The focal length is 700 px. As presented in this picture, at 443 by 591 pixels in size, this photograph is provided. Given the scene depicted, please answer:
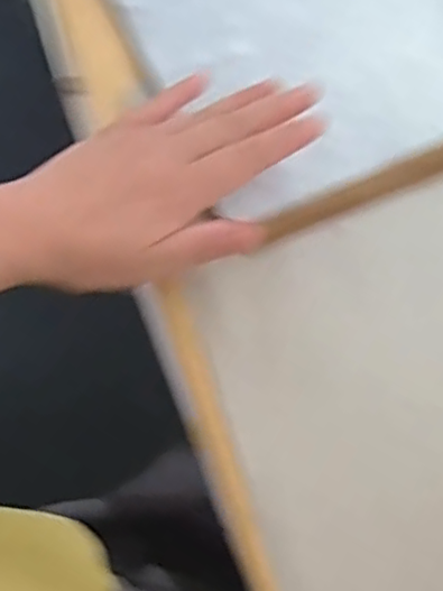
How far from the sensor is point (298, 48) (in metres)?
0.42

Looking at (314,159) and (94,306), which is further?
(94,306)

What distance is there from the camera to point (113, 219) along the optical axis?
341mm

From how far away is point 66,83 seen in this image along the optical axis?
455 mm

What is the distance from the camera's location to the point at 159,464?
0.55m

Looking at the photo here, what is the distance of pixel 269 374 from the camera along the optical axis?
0.37 m

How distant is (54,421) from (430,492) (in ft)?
1.02

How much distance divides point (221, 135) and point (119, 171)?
5.7cm

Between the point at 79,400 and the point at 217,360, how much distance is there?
0.765 ft

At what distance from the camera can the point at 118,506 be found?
45.4 centimetres

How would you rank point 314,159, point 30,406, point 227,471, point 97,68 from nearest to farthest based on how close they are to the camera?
point 227,471
point 314,159
point 97,68
point 30,406

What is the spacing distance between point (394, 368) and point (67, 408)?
289 mm

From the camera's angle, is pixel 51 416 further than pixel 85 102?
Yes

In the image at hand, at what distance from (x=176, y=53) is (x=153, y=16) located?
3.1 cm

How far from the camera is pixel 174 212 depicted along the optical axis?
0.35 m

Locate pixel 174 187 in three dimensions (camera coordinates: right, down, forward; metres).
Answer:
(-0.024, -0.055, 0.357)

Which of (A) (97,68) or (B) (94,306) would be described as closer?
(A) (97,68)

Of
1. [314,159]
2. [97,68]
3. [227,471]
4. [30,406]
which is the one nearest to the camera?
[227,471]

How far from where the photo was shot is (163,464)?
544 mm

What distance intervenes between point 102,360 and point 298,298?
9.52 inches

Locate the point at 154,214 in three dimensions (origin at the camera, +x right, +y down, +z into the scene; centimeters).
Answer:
(-3.3, -4.0, 35.0)

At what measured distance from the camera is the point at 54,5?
45.7 cm

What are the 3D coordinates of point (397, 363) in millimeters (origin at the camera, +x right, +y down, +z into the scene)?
(96, 37, 378)
